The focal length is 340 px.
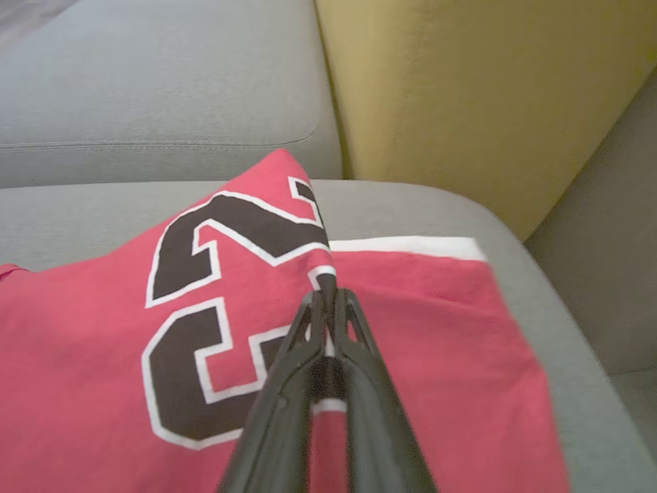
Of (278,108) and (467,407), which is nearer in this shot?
(467,407)

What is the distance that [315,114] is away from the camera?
48.2 cm

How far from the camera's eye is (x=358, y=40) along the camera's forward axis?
0.481m

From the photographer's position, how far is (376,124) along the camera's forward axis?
0.433m

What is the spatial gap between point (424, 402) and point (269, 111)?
0.411 m

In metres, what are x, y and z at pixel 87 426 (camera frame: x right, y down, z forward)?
(-0.101, 0.075, 0.131)

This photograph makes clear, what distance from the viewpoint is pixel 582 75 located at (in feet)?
1.140

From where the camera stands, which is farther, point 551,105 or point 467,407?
point 551,105

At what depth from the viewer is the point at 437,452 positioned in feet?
0.450

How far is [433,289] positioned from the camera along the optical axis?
189 mm

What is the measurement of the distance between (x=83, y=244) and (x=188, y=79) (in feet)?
1.085

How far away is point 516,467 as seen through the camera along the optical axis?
0.140m

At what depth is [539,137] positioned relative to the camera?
393mm

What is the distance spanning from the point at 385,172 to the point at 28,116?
45.0cm

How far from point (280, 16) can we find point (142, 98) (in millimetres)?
450

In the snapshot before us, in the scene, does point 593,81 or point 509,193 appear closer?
point 593,81

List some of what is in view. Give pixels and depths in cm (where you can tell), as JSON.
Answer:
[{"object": "white band", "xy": [434, 246]}, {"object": "garment", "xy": [93, 342], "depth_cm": 15.6}]

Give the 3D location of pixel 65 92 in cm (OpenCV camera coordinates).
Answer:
(-34.4, -20.2, 44.3)
